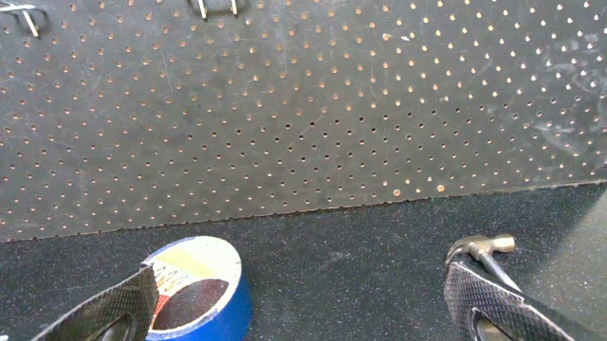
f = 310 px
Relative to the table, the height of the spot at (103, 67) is 17.9cm.
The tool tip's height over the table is 14.2cm.
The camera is 21.7cm above the table.
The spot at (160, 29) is 20.5cm above the table.
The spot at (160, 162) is 7.9cm above the table.
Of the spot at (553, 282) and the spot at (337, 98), the spot at (553, 282) is lower.
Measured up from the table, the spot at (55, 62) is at 18.8cm.
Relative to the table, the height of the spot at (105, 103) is 14.7cm.
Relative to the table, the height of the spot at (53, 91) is 16.4cm.
